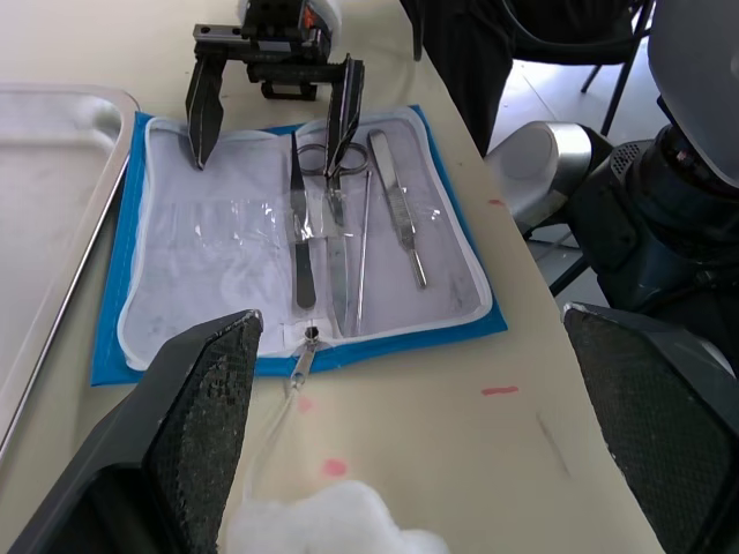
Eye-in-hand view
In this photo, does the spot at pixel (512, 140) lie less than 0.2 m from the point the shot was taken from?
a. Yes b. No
b

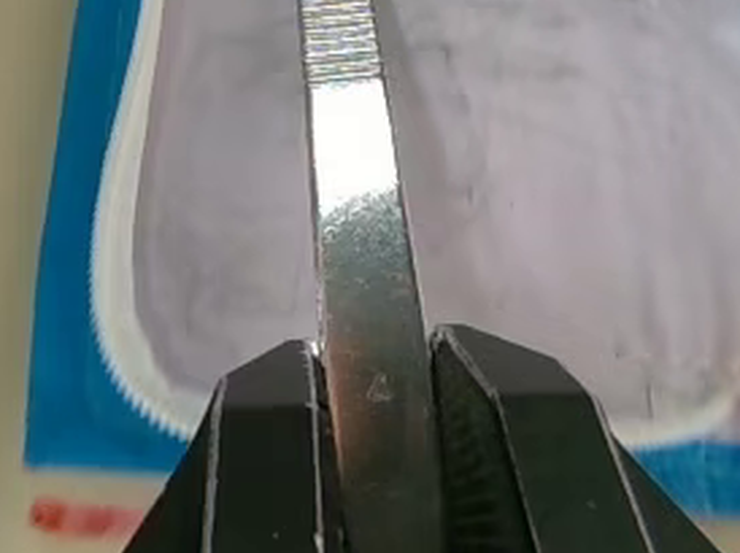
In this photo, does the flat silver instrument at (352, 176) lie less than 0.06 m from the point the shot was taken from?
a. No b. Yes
a

